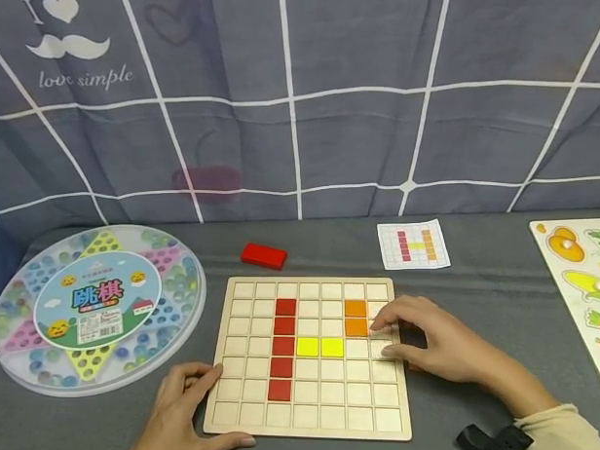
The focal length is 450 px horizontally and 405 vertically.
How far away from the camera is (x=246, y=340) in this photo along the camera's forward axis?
1.806 feet

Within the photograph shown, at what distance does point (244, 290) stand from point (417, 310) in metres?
0.228

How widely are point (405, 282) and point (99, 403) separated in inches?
16.27

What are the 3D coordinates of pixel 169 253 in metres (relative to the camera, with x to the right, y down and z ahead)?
(-0.189, 0.046, 0.643)

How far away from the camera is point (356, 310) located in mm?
575

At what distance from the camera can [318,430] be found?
0.473 m

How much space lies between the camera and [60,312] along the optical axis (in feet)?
1.882

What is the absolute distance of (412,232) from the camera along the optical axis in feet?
2.185

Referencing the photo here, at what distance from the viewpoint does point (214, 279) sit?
61.4 cm

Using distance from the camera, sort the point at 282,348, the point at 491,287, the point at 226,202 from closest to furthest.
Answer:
the point at 282,348, the point at 491,287, the point at 226,202

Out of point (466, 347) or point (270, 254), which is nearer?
point (466, 347)

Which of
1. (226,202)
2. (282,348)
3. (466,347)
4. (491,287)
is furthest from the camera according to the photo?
(226,202)

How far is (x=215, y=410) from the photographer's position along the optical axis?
49.1cm

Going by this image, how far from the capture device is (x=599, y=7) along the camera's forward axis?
0.454 m

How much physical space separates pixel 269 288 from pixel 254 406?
0.172m

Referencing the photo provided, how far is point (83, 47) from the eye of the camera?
47.3 centimetres

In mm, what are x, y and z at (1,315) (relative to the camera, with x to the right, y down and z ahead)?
(-401, 135, 582)

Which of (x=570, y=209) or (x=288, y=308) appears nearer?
(x=288, y=308)

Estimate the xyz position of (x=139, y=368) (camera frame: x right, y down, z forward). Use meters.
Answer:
(-0.194, 0.192, 0.527)

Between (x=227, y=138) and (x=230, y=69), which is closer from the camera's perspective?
(x=230, y=69)

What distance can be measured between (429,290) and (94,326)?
436 mm

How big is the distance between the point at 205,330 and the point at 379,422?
0.781ft

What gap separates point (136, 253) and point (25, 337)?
185mm
